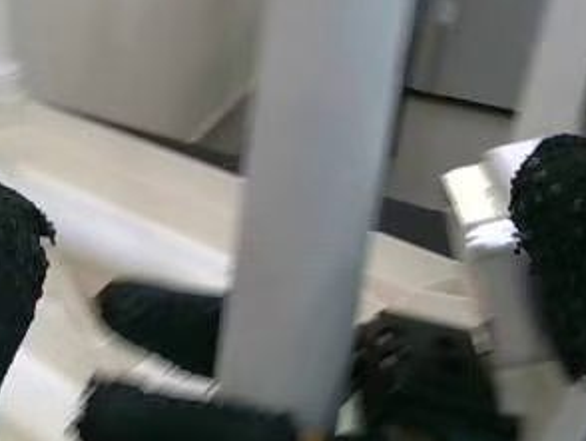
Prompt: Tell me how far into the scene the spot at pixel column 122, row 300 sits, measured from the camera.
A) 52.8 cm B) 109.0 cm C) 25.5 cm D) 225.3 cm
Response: C) 25.5 cm

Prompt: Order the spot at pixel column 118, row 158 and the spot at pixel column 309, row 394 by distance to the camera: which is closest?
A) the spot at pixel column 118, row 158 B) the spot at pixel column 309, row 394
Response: B) the spot at pixel column 309, row 394

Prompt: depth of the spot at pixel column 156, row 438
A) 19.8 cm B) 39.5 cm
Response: A) 19.8 cm

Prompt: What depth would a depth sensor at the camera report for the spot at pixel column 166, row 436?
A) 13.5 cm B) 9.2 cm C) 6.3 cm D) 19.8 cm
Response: D) 19.8 cm

